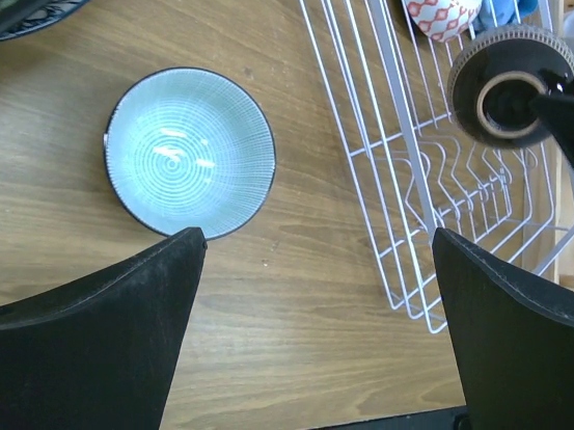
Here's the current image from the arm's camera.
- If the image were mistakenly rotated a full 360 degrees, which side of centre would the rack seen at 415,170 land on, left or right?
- Right
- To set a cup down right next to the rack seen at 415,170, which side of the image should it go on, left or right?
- Right
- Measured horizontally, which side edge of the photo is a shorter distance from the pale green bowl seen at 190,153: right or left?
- Left
